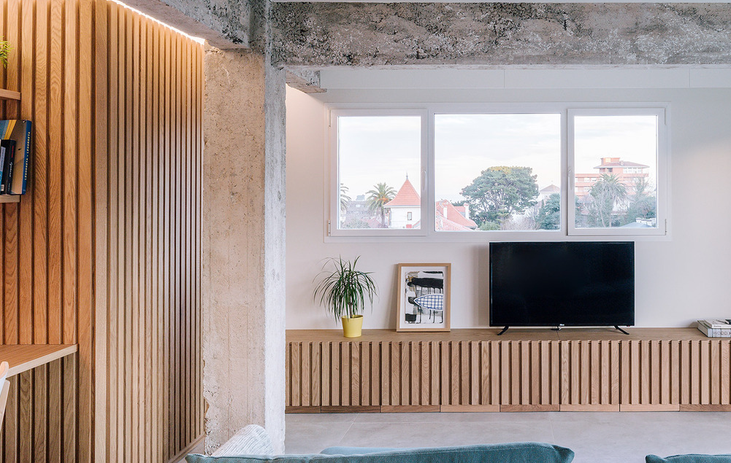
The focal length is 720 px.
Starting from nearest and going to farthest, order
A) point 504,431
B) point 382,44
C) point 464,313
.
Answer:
point 382,44
point 504,431
point 464,313

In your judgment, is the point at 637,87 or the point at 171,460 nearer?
the point at 171,460

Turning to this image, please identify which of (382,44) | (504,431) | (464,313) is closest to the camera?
(382,44)

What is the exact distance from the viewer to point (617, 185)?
5693mm

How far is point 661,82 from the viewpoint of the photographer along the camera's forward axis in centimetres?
536

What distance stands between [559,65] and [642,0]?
544mm

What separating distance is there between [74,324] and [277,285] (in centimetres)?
99

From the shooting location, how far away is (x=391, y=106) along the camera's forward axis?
19.5 ft

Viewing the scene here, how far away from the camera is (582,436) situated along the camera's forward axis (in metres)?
4.61

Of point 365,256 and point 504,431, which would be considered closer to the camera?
point 504,431

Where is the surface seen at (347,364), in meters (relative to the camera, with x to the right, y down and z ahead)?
(-0.12, 1.01, 5.45)

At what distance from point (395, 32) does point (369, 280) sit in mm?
2493

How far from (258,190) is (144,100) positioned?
0.81m

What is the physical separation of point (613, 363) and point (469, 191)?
70.5 inches

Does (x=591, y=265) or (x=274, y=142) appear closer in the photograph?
(x=274, y=142)

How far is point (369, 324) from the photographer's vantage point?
19.6 feet

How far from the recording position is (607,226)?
18.7 feet

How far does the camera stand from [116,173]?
3.80m

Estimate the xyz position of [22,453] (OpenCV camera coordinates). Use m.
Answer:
(-1.63, 1.08, 3.71)

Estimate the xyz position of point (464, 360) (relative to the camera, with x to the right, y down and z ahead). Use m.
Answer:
(0.75, 0.97, 5.34)

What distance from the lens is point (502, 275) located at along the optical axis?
5.60 meters

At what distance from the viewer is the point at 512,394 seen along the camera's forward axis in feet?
17.3

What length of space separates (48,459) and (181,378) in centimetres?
94
